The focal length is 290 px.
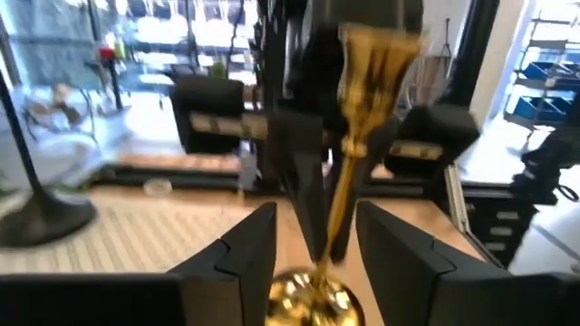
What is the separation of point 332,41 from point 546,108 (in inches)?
190.25

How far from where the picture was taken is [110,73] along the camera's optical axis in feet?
13.74

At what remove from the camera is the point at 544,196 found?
667 mm

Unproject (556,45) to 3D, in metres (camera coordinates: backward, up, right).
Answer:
(-3.635, 1.517, 3.314)

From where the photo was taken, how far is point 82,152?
3017 mm

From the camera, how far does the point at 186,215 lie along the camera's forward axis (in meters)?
0.27

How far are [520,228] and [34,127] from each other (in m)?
4.36

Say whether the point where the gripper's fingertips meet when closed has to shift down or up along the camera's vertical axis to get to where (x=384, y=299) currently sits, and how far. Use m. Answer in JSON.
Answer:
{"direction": "down", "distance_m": 0.018}

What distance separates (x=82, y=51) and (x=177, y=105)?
16.840ft

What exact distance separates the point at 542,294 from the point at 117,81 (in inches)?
200.40

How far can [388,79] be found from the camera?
0.358 feet

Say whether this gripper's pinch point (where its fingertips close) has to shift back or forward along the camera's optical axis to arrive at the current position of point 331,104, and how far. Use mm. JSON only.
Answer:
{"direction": "forward", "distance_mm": 71}

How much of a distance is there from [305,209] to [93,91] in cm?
519.2

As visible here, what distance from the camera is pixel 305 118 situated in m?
0.18

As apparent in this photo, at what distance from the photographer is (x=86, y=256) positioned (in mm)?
215

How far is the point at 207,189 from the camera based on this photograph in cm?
65.8

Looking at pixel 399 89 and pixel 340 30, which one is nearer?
pixel 399 89

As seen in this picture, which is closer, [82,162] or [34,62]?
[82,162]

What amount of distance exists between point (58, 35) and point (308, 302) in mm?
5380

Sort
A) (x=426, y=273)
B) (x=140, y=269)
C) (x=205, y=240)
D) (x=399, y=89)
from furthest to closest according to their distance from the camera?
(x=205, y=240) > (x=140, y=269) > (x=399, y=89) > (x=426, y=273)

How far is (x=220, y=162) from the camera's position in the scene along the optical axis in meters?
0.77

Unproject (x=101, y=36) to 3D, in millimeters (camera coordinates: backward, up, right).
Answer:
(-4028, 1809, -2638)

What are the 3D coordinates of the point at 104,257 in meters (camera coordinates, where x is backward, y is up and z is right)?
(-0.215, -0.067, -0.138)

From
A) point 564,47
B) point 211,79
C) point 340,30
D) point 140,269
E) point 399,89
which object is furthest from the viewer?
point 564,47

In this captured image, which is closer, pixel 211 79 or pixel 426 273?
pixel 426 273

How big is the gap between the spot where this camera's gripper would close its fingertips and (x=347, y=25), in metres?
0.09

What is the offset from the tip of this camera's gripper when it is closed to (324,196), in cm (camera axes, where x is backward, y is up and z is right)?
(-5.3, 0.3, 0.8)
